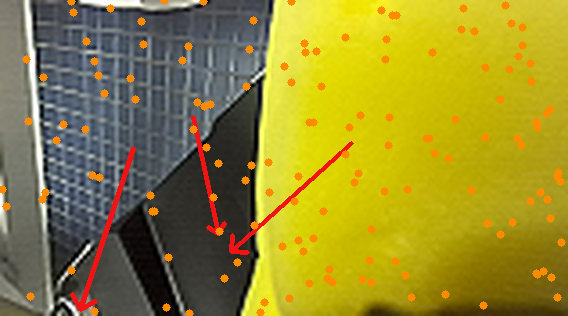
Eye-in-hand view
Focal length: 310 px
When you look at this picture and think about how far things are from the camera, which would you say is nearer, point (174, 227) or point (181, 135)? Looks like point (174, 227).
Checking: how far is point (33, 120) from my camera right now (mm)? Roughly 876 mm from the viewpoint.
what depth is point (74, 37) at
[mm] Around 740 mm.
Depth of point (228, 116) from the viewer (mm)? That's 284 mm.
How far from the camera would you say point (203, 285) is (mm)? Point (203, 285) sits about 361 mm away.
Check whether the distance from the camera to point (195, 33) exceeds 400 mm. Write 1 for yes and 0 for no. 1
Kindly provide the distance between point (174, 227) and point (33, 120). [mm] Just about 780 mm.
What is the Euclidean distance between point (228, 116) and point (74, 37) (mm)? Best guess: 689 mm.
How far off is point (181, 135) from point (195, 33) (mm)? They're about 202 mm apart.
